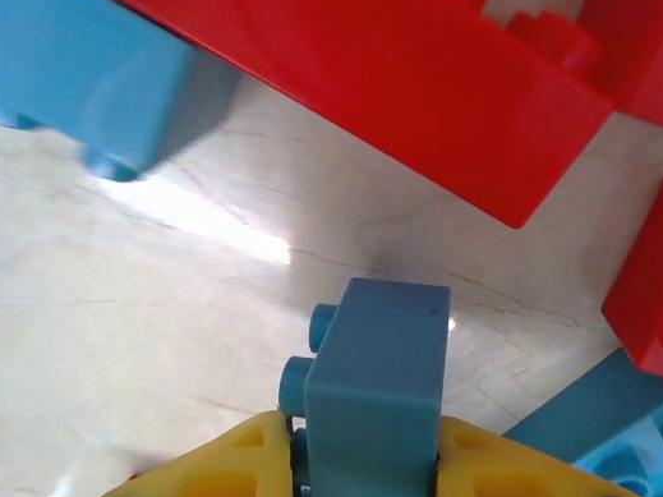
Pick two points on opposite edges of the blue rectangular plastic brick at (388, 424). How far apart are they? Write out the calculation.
Physical size: about 2.0 cm
Endpoints: (305, 417), (437, 429)
Size in the image = sqrt((437 - 305)^2 + (429 - 417)^2) = 133 px
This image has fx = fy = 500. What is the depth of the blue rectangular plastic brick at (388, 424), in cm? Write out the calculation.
Depth = focal length * physical size / size in the image = 500 * 2.0 / 133 = 7.5 cm
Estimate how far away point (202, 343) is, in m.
0.12
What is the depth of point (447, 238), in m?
0.10
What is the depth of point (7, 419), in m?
0.14
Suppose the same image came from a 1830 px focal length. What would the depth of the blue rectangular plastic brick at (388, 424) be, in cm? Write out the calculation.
Depth = focal length * physical size / size in the image = 1830 * 2.0 / 133 = 27.5 cm
